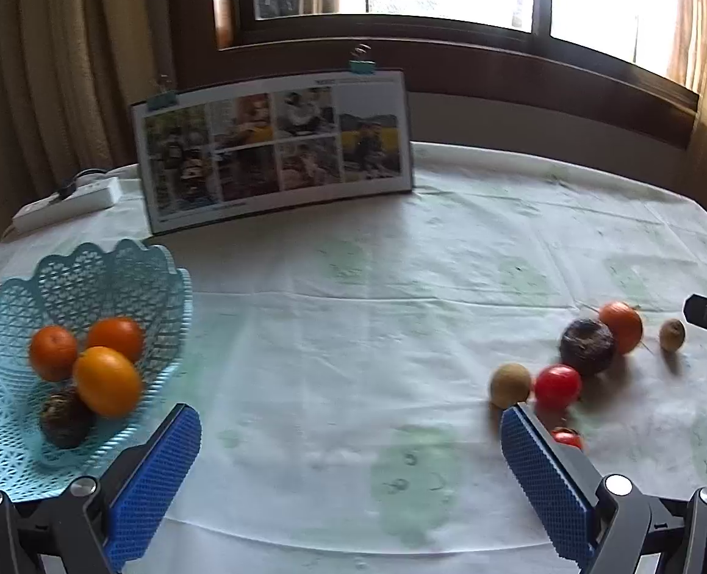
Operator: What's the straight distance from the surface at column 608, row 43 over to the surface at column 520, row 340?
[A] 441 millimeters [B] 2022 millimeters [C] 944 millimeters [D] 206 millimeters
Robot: C
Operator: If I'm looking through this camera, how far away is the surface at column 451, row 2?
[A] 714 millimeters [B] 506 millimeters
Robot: A
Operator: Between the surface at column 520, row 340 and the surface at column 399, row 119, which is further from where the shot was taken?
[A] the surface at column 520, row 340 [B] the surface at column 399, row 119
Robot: B
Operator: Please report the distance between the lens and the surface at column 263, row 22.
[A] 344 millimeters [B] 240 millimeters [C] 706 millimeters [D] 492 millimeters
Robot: C
